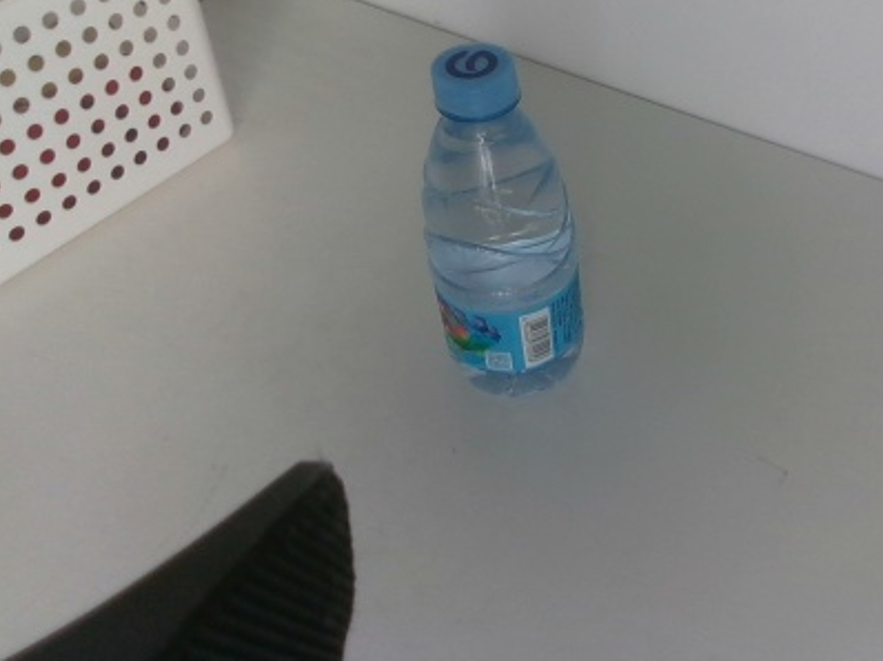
1. How far off is the blue cap from the fingertips in each gripper direction?
Left 0.053 m; up 0.011 m; forward 0.275 m.
2. Does the ray from the fingers go within 0.05 m of the bottle?
No.
3. By how much should the gripper move forward to bring its tips level with the bottle?
0.280 m.
